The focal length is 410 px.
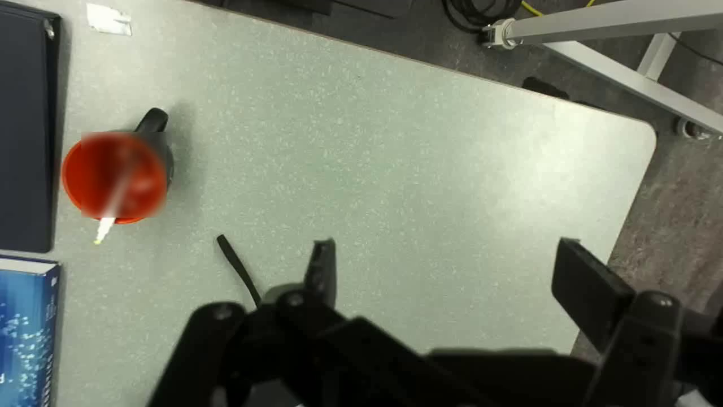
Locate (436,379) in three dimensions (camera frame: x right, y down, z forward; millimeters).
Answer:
(14, 32, 77)

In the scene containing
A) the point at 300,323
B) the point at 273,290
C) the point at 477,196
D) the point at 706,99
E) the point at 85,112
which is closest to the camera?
the point at 300,323

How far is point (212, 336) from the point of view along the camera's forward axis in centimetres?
9.9

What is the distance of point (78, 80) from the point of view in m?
0.436

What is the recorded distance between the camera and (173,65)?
1.477 feet

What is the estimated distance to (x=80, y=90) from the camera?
1.440 feet

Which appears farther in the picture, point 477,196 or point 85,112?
point 477,196

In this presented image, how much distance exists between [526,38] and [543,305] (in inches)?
26.65

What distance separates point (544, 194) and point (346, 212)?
0.293m

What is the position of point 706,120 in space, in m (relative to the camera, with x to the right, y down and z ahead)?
(1.249, -0.309, 1.512)

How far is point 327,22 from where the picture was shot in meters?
1.212

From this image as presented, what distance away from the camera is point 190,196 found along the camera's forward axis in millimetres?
496

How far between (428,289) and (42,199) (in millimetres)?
491

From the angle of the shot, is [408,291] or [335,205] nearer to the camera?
[335,205]

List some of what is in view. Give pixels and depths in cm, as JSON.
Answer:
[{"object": "handle", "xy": [152, 120], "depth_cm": 40.4}]

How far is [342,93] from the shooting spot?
19.59 inches

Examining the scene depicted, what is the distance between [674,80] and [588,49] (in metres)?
0.506

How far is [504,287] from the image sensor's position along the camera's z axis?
638mm
